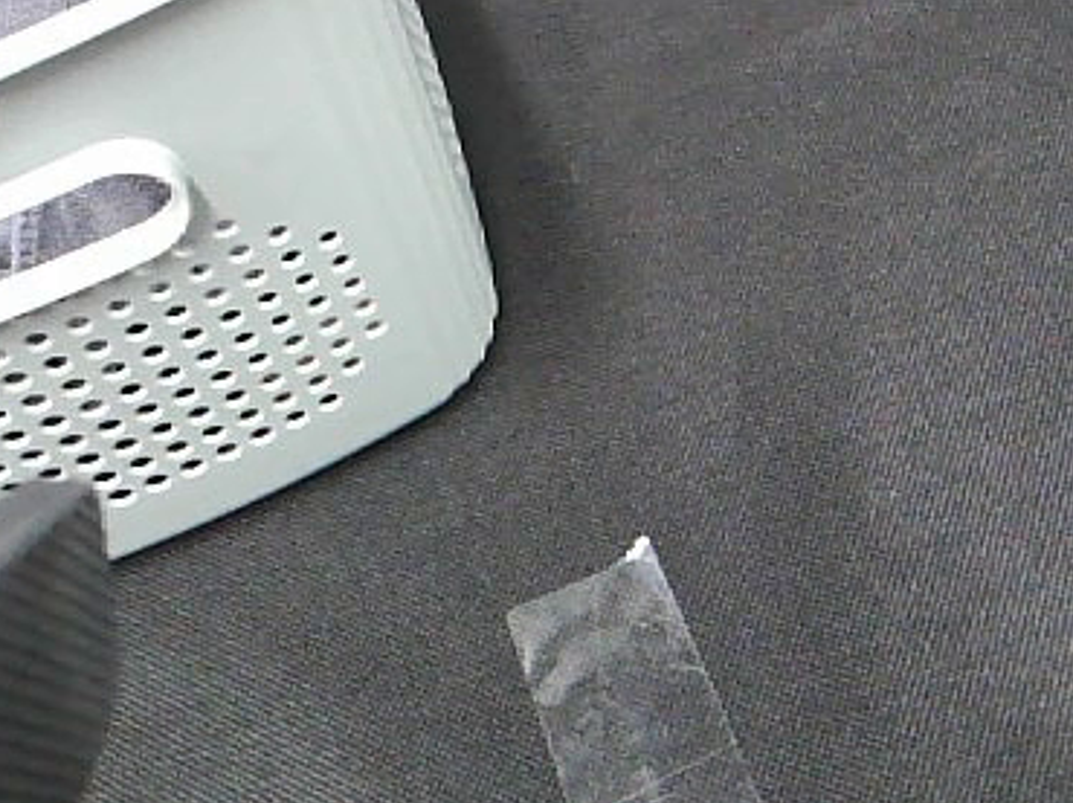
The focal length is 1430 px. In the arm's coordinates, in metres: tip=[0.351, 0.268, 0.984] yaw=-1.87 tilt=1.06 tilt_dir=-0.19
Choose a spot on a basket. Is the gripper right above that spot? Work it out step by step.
Basket: pixel (308, 155)
Spot straight below the gripper: below the picture
Gap right in the picture ≈ -0.093 m
Gap up in the picture ≈ 0.173 m
Picture right, in the arm's axes = (cos(yaw), sin(yaw)) = (cos(-1.87), sin(-1.87)) = (-0.295, -0.956)
Picture up, in the arm's axes = (-sin(yaw), cos(yaw)) = (0.956, -0.295)
Move = gap right · picture right + gap up · picture up = -0.093 · (-0.295, -0.956) + 0.173 · (0.956, -0.295) = (0.193, 0.038) m
Goal = tip + move = (0.351, 0.268) + (0.193, 0.038) = (0.544, 0.306) m
Length of the move = √(0.193² + 0.038²) = 0.197 m
Lined up (within 0.02 m)? 0.197 ≥ 0.02, so no
